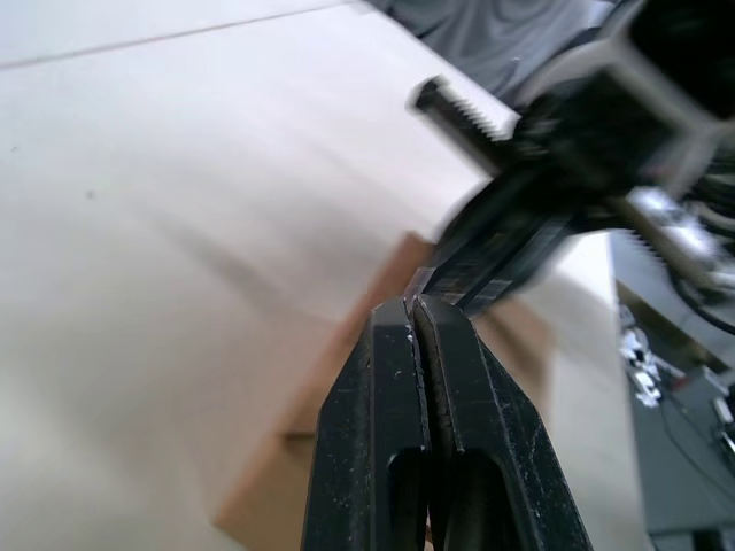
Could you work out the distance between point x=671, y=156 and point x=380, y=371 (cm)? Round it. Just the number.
12
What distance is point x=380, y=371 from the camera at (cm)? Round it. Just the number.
7
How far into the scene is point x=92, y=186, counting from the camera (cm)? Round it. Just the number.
19
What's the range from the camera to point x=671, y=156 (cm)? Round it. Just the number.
13
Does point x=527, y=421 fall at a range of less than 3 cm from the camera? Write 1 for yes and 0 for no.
0
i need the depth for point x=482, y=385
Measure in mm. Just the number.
64
